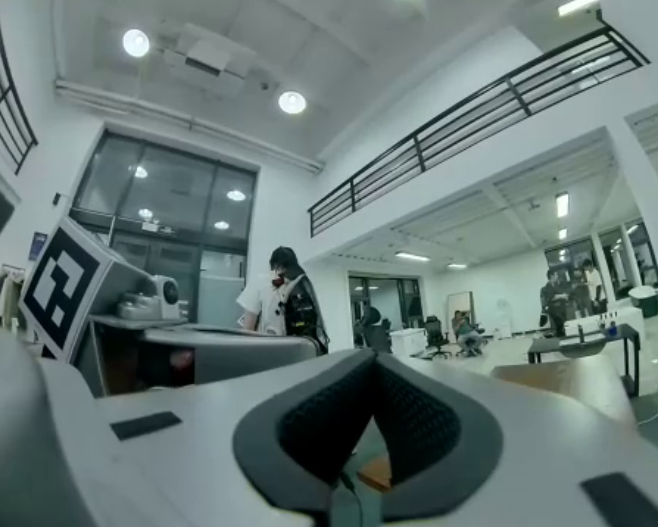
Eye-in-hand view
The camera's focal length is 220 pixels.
Question: Ranking the spot at pixel (364, 53) and the spot at pixel (261, 133) by distance from the camera, which comes out farther? Tell me briefly.
Answer: Looks like the spot at pixel (261, 133).

Question: Where in the image do you see any table, and how far from the camera (in metres)? (Use unknown if it's out of view.)
Answer: (561, 379), 0.50m

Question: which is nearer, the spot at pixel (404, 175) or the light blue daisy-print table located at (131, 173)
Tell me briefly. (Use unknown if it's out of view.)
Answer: unknown

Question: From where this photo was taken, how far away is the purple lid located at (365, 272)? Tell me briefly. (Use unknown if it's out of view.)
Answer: unknown

Question: In this picture, how far from the camera is the spot at pixel (437, 337)? Tell me briefly.
Answer: Around 5.29m.

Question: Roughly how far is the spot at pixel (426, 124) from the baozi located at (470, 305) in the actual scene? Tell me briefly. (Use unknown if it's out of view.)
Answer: unknown

